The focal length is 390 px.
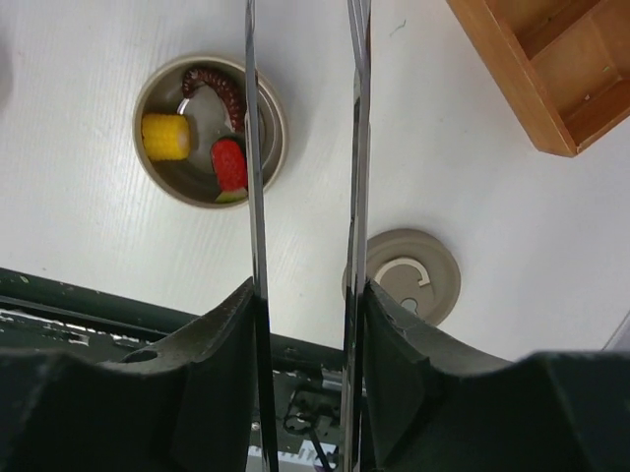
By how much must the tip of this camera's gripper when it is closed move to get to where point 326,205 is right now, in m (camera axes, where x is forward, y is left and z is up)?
(0.207, -0.012, 0.047)

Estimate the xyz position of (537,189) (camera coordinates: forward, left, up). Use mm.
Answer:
(369, -216, 47)

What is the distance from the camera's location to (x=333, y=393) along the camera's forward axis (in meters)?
0.43

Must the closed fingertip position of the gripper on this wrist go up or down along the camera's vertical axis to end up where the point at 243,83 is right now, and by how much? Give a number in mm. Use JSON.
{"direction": "up", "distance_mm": 138}

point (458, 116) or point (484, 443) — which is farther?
point (458, 116)

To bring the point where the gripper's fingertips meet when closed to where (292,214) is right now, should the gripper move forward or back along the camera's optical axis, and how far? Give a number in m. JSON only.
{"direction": "forward", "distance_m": 0.208}

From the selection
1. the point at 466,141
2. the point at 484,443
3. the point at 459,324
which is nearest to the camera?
the point at 484,443

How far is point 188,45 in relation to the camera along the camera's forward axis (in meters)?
0.30

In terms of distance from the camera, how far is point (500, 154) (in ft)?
1.16

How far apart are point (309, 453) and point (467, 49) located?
0.46 meters

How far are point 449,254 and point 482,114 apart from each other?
0.13 meters

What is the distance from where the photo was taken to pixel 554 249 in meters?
0.39

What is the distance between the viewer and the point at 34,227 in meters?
0.34

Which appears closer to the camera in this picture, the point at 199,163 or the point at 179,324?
the point at 199,163

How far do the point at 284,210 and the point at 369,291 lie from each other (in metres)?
0.24

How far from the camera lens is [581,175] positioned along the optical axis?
1.205 feet

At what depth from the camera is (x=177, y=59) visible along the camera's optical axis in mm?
269

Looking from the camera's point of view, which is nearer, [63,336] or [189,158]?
[189,158]

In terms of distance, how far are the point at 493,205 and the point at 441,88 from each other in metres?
0.12

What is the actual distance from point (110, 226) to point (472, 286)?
0.36 metres

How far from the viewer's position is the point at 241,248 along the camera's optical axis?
14.37 inches

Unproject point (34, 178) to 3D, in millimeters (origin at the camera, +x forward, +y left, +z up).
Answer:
(326, 240, 51)

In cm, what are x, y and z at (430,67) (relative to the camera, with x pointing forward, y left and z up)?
(32.1, -9.7, 14.3)

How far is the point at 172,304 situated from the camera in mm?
381

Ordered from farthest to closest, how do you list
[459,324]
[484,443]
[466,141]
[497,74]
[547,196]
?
[459,324] > [547,196] > [466,141] > [497,74] > [484,443]

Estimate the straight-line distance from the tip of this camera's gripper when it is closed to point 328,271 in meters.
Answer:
0.23

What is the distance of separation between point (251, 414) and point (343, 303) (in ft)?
0.96
